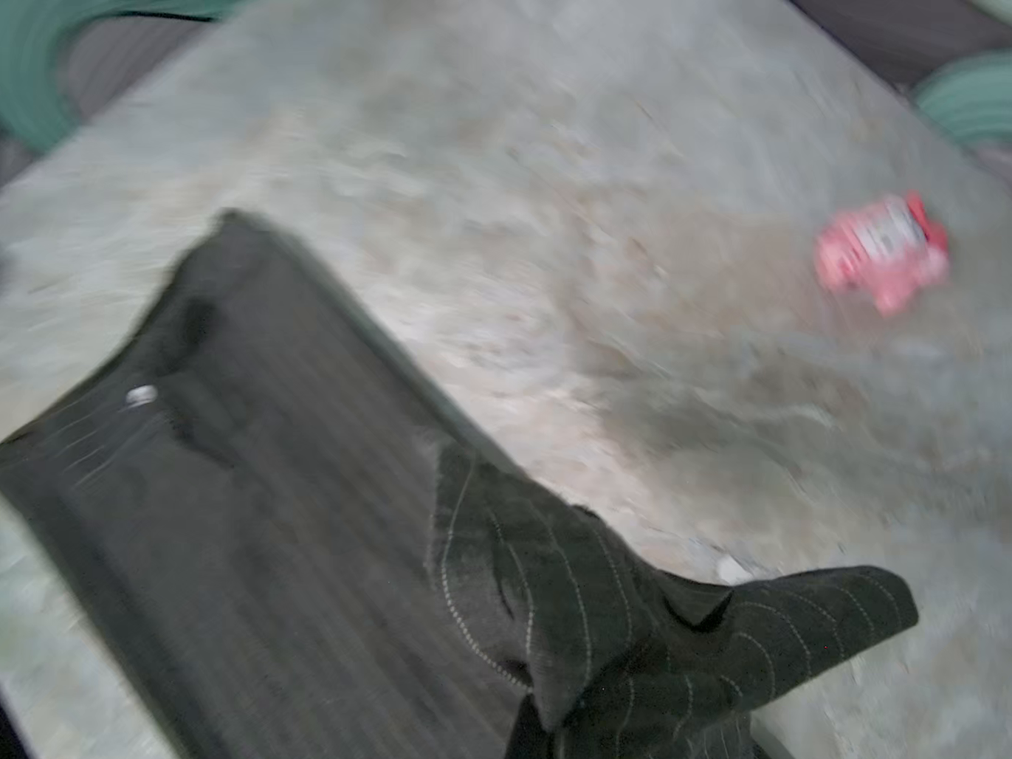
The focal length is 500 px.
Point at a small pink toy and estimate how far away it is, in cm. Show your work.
Position in the image: (880, 247)
Opposite edges: (850, 210), (912, 297)
Span in the image = √((912 - 850)² + (297 - 210)²) = 107 px
True span ≈ 6.7 cm
Depth = focal length · true span / span in the image = 500 · 6.7 / 107 = 31.3 cm
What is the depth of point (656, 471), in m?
0.313
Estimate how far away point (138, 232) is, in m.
0.367
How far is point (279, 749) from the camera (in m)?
0.296
